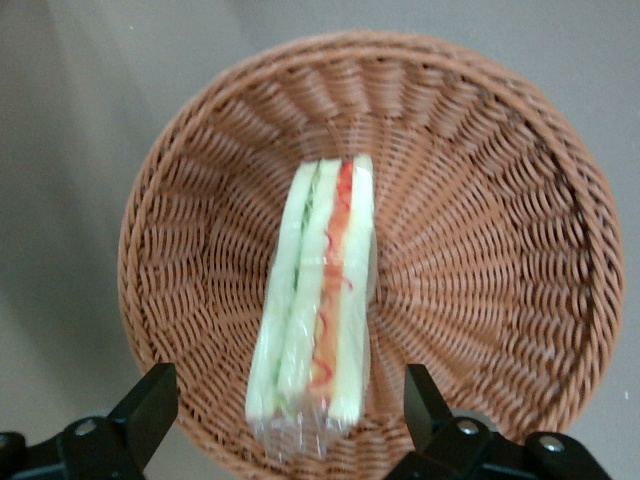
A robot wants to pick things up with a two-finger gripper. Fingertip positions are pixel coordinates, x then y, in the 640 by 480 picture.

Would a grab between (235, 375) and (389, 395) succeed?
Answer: Yes

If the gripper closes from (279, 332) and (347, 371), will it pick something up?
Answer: No

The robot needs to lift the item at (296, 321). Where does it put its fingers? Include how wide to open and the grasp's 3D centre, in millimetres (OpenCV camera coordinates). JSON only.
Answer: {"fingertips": [[235, 311], [392, 393]], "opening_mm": 85, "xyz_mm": [-4, 51, 185]}

